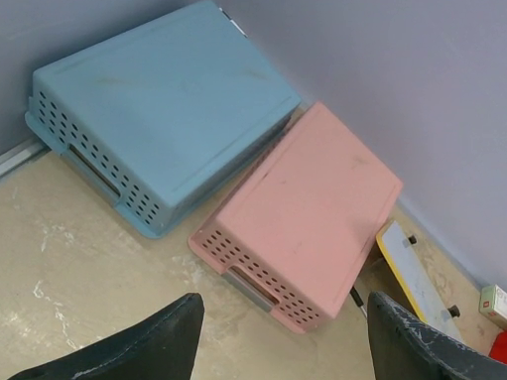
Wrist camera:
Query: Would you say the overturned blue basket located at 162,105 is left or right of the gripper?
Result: left
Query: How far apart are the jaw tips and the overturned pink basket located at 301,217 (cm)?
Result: 35.0
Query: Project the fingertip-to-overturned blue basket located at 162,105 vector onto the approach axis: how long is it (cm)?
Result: 32.8
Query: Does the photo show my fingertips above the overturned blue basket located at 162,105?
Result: no
